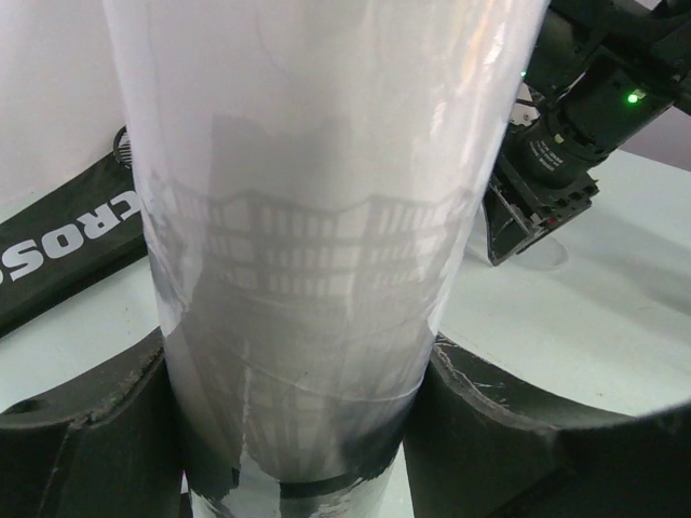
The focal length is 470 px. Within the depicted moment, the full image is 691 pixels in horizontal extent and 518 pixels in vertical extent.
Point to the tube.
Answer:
(311,217)

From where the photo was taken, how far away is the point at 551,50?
0.317 meters

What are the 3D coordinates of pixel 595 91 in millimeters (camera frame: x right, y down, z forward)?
(168, -113, 325)

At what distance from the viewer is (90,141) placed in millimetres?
620

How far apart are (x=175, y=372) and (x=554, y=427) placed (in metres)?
0.065

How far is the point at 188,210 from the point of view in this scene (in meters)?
0.060

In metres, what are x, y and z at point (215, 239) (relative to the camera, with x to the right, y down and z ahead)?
(-0.017, -0.003, 0.061)

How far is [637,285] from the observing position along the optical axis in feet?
1.515

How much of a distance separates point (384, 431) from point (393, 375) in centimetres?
1.7

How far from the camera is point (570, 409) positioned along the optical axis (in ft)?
0.236

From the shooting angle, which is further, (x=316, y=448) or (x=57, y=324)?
(x=57, y=324)

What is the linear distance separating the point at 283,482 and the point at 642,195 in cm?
61.8

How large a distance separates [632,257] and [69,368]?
54.3cm

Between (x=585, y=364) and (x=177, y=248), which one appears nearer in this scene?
(x=177, y=248)

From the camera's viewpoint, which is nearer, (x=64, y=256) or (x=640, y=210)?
(x=64, y=256)

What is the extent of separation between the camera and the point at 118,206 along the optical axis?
0.542m

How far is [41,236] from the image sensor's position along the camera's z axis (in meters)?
0.488

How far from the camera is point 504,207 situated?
42.3 centimetres
